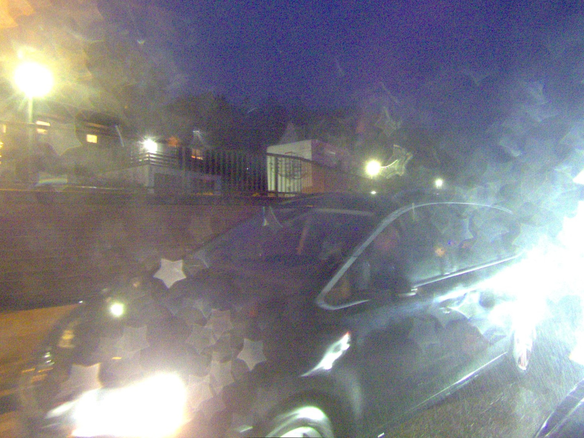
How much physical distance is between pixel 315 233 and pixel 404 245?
1.11m

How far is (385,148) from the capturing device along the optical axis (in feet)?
216

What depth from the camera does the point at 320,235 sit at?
12.7 ft

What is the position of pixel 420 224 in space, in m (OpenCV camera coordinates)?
(1.03, 0.04, 2.92)

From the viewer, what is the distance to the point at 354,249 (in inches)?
136

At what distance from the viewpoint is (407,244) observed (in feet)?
9.95

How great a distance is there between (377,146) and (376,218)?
68845mm

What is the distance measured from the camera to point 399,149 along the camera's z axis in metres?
66.7

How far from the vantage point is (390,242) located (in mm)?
2954

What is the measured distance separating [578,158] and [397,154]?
4424 cm

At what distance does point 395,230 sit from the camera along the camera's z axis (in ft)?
9.61

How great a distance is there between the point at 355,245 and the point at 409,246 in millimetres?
507

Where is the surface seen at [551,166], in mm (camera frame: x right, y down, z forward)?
(17727, -3428, 25029)

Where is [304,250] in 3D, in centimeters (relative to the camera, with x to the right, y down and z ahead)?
(13, 32, 386)

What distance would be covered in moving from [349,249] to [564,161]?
27840mm

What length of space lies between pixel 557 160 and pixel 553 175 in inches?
38.0

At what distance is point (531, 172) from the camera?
85.1 ft

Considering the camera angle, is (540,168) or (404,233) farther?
(540,168)

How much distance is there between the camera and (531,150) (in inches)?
1159
